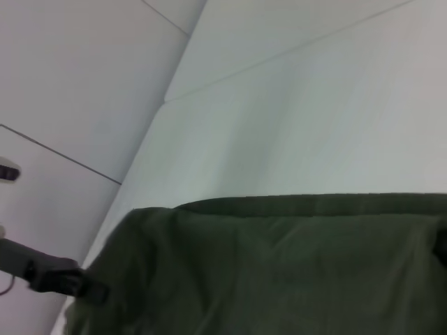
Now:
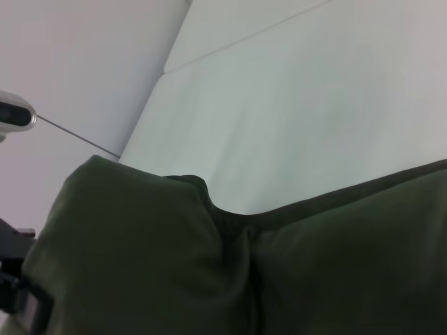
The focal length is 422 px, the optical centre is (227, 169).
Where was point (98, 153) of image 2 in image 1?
[100, 180]
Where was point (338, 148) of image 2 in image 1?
[329, 178]
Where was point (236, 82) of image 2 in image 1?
[233, 112]
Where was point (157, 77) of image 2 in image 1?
[158, 105]
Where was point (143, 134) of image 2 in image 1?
[144, 161]
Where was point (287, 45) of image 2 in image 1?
[281, 78]
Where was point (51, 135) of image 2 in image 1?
[54, 164]
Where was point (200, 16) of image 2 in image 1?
[198, 48]
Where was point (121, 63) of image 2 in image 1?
[123, 93]
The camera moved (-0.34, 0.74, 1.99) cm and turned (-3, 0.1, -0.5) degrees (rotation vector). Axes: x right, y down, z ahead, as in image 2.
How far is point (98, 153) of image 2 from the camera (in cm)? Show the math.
Same point in image 1: (100, 180)
Lens distortion: small
With the camera's turn undone = (100, 180) rotated by (3, -0.1, 0.5) degrees = (99, 157)
Disparity in y = 157 − 153 = 4 px, too small to triangulate
Depth ≈ 88.2 cm
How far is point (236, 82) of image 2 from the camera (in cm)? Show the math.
Same point in image 1: (233, 112)
Lens distortion: small
With the camera's turn undone = (233, 112) rotated by (3, -0.1, 0.5) degrees = (233, 89)
Disparity in y = 89 − 82 = 7 px, too small to triangulate
Depth ≈ 60.6 cm
